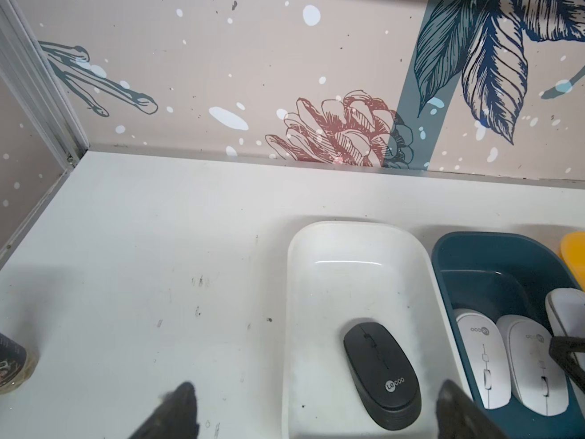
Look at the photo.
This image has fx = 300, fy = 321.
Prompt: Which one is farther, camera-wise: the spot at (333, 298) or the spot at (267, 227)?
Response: the spot at (267, 227)

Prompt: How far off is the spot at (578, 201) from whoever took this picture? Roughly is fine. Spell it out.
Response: nineteen inches

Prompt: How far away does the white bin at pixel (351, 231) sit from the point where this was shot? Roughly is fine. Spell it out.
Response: fourteen inches

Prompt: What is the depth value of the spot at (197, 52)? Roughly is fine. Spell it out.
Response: eighteen inches

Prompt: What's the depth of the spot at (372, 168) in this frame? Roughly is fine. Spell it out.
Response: twenty-two inches

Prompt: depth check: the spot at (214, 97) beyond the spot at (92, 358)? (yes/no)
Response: yes

